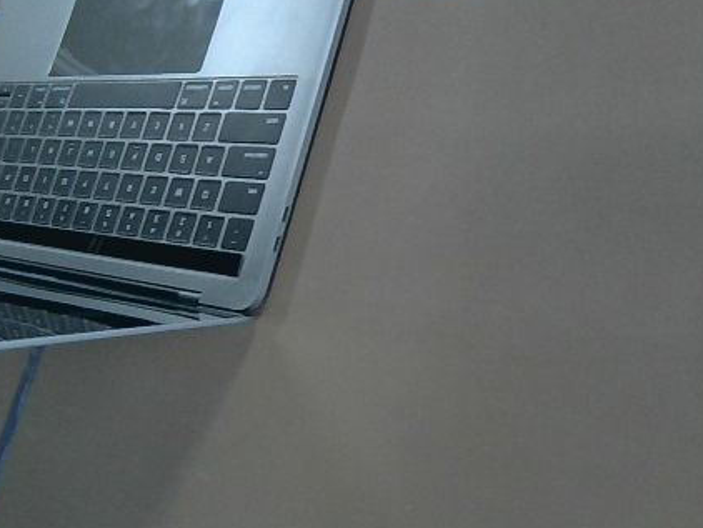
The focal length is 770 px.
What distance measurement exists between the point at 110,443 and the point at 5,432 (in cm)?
8.3

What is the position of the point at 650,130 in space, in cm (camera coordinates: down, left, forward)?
(-5.1, -11.3, 28.8)

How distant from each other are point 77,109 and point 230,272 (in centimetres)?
18.2

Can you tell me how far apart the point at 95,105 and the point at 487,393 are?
0.303 meters

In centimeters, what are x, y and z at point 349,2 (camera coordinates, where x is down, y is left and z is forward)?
(-13.0, 0.1, 38.6)

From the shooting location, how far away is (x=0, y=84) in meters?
0.528

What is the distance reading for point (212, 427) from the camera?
0.354 m

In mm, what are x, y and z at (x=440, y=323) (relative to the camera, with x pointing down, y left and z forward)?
(24, -36, 309)

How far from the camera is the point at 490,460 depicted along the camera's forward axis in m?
0.281

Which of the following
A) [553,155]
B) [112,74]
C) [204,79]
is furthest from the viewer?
[112,74]

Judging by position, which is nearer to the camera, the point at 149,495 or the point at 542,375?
the point at 542,375

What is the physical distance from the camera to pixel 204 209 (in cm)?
38.7

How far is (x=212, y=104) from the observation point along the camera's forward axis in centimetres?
41.0

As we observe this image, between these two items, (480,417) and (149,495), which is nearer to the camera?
(480,417)

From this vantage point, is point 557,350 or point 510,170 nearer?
point 557,350

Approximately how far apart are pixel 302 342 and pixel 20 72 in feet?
1.016

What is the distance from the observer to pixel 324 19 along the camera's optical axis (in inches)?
15.22

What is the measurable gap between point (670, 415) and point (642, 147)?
3.98 inches

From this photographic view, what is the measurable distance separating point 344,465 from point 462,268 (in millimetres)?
93

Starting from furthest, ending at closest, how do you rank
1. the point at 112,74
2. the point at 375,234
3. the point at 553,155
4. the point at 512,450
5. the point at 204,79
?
the point at 112,74, the point at 204,79, the point at 375,234, the point at 553,155, the point at 512,450

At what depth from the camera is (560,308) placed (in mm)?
285

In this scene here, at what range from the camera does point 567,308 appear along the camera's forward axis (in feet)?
0.931

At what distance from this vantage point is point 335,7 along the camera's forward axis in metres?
0.385
